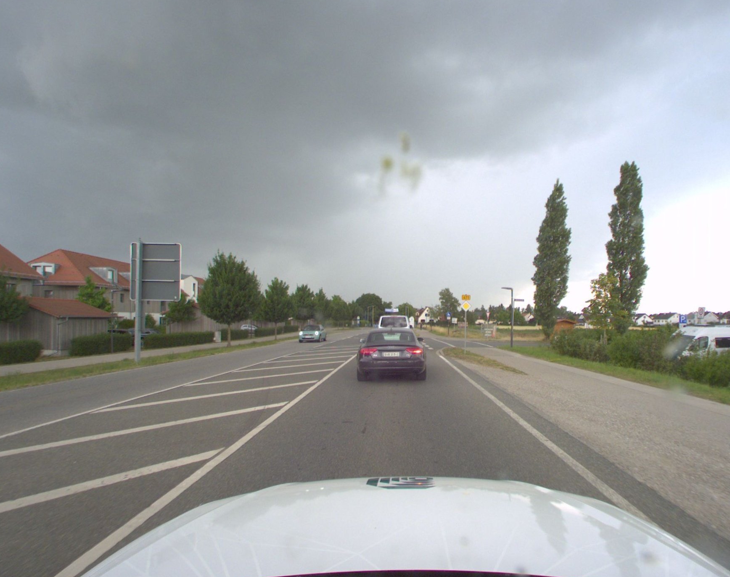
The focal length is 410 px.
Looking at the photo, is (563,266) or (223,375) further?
(563,266)

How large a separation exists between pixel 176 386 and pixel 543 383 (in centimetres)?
959

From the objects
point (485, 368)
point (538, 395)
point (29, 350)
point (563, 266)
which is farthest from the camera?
point (563, 266)

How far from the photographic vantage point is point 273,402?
7.94 meters

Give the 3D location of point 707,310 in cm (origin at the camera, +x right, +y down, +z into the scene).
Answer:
(2616, 163, 2916)

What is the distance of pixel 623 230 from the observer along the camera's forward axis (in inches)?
1478

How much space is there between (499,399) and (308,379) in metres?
5.60

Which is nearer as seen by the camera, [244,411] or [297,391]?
[244,411]

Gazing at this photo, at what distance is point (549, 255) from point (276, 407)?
37296 millimetres

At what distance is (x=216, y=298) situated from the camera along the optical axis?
32.4 meters

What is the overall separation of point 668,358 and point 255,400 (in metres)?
16.6

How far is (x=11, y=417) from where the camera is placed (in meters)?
7.28

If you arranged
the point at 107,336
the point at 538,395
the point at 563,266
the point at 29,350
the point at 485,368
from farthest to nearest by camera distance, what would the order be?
the point at 563,266 → the point at 107,336 → the point at 29,350 → the point at 485,368 → the point at 538,395

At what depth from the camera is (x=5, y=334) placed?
27044 mm

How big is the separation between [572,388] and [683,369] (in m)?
9.75

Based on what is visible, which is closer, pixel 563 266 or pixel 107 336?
pixel 107 336

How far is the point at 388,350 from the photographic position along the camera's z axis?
383 inches

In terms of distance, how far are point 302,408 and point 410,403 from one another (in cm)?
199

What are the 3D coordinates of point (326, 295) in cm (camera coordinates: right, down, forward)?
(-627, 138, 6992)

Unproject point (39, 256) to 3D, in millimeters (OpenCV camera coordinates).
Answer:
(-37430, -3448, 50660)

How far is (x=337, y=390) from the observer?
360 inches

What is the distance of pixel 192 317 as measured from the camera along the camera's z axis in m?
45.8

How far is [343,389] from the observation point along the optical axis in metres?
9.34
